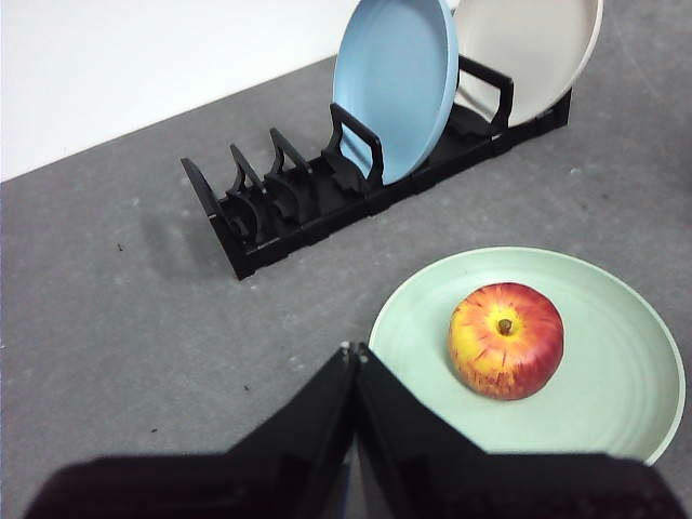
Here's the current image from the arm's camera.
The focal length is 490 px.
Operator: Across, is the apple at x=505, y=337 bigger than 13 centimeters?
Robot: No.
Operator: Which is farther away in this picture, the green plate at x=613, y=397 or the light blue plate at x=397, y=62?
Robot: The light blue plate.
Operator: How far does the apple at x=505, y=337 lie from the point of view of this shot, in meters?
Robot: ~0.319 meters.
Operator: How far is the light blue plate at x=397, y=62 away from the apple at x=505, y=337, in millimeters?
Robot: ~316 millimeters.
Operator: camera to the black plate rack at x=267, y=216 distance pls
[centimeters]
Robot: ~49.6 centimeters.
